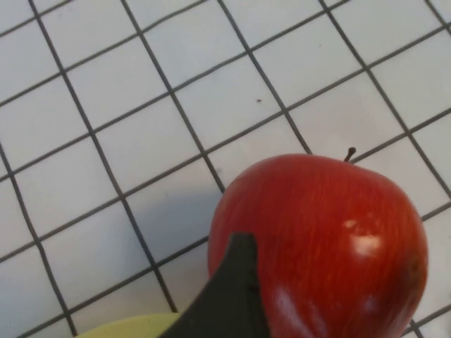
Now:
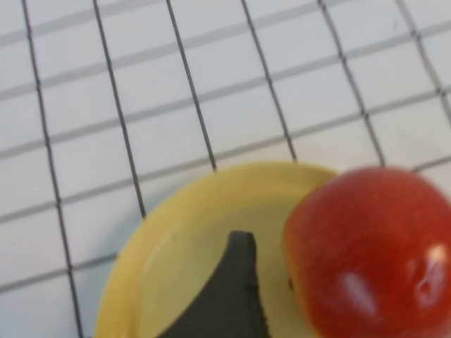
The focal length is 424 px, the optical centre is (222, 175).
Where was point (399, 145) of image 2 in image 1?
hidden
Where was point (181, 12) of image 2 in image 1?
out of view
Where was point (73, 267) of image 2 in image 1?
out of view
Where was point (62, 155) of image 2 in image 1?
out of view
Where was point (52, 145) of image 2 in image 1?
out of view
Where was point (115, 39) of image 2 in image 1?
out of view
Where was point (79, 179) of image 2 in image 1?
out of view
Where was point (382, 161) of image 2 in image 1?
hidden
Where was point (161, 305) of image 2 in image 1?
out of view
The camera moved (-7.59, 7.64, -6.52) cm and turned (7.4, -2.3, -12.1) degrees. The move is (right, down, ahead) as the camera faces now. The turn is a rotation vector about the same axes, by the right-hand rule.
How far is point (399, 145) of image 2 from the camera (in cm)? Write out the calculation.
Same point in image 1: hidden, so can't triangulate
Depth by eye ≈ 27.4 cm
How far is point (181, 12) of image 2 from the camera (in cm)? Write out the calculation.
Same point in image 1: out of view, so can't triangulate
Depth by eye ≈ 31.8 cm
